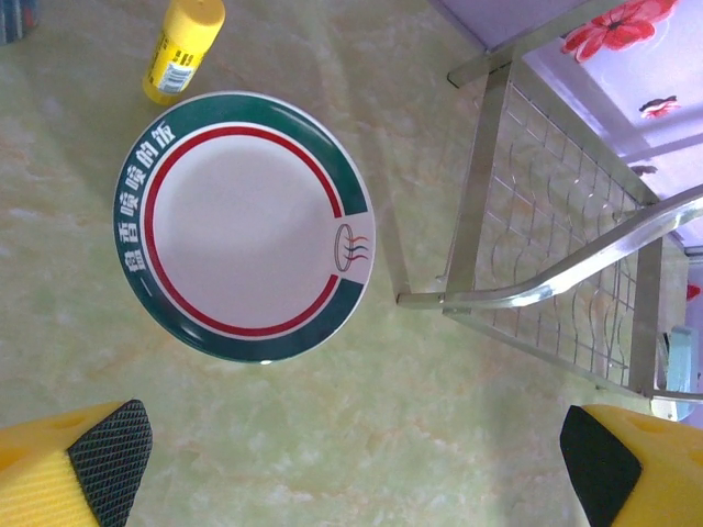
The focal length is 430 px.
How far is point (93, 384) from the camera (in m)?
0.268
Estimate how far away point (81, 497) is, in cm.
7.7
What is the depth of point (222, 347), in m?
0.295
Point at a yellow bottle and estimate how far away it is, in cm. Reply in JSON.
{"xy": [181, 46], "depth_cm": 23.9}
